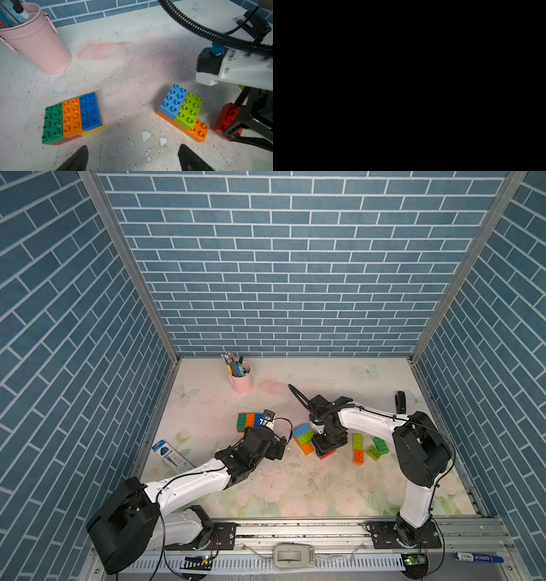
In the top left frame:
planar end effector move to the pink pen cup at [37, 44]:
20.9 centimetres to the left, then 8.0 centimetres up
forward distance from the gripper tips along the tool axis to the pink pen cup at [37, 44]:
16.7 centimetres
